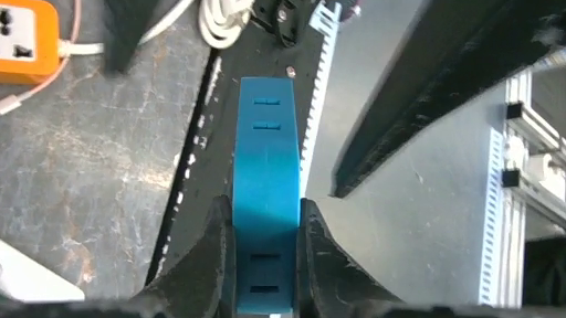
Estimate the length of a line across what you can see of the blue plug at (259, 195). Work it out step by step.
Real size ≈ 1.6 cm
Edge pixels: (232, 195), (299, 195)
Size in the image = 299 − 232 = 67 px
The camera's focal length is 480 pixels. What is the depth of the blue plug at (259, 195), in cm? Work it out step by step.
Depth = focal length × real size / size in the image = 480 × 1.6 / 67 = 11.5 cm
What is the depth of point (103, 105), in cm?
35.0
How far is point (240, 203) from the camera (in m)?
0.115
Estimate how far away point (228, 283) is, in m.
0.082
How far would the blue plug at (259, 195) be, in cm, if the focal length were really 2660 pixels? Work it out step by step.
Depth = focal length × real size / size in the image = 2660 × 1.6 / 67 = 63.5 cm
